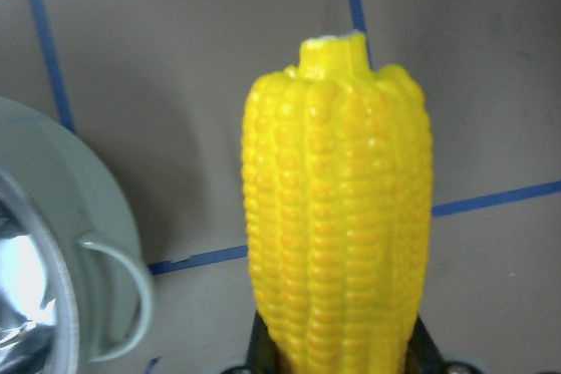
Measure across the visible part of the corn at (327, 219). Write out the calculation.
True size ≈ 4.9 cm
Endpoints: (246, 219), (429, 219)
Apparent size = 429 - 246 = 183 px
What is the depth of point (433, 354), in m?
0.124
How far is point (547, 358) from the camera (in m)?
0.420
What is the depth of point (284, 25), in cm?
36.4
